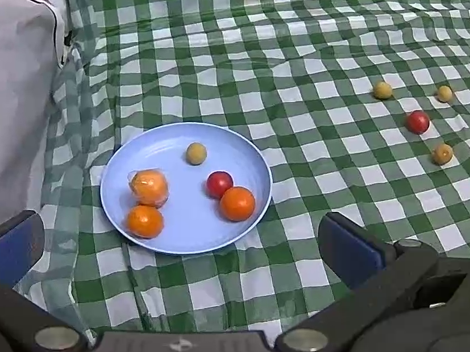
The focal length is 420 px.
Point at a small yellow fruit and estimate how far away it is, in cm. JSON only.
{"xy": [196, 152], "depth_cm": 51.1}
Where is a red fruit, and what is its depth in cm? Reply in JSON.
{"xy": [219, 184], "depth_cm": 46.5}
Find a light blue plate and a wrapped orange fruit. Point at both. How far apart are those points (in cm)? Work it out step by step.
Light blue plate: at (171, 239), depth ≈ 43.4 cm
Wrapped orange fruit: at (149, 187), depth ≈ 42.6 cm
Gap across the image ≈ 6.2 cm
Depth gap = 43.4 - 42.6 = 0.8 cm
Straight-line distance = √(gap across the image² + depth gap²) = √(6.2² + 0.8²) = 6.3 cm
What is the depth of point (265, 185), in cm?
47.1
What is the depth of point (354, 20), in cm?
73.0
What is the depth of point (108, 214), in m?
0.436
